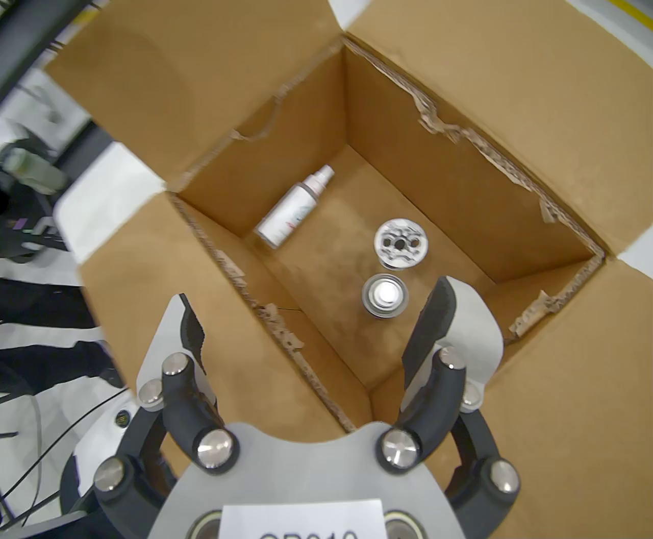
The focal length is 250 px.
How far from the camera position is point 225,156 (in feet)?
0.82

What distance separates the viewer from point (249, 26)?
0.20 m

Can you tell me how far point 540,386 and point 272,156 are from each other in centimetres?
32.0

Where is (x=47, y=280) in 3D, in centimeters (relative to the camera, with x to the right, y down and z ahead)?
(-112.0, 5.6, 95.8)

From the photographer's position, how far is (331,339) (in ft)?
1.08

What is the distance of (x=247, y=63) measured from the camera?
0.700ft

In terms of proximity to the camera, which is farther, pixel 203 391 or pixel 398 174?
pixel 398 174

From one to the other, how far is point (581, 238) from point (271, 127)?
293 mm

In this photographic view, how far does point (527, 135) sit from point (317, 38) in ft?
0.68

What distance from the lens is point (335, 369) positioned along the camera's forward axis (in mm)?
264

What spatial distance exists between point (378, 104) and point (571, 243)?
21.4cm

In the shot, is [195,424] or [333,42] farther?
[333,42]

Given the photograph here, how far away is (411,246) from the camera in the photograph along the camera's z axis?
29.1 cm

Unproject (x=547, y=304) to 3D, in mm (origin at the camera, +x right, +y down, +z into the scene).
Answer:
(162, 27, 165)

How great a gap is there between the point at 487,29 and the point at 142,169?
0.55 metres

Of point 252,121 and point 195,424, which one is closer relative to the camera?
point 195,424

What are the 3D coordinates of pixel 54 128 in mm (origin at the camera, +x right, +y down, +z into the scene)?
(-1387, -732, 1176)

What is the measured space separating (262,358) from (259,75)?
0.25 metres

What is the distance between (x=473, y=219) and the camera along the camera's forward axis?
10.02 inches

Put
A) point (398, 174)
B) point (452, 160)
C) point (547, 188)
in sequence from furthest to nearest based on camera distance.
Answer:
1. point (398, 174)
2. point (452, 160)
3. point (547, 188)

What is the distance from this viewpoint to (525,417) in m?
0.14

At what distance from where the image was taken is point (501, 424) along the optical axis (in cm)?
13.8

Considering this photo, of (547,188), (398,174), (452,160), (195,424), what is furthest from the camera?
(398,174)
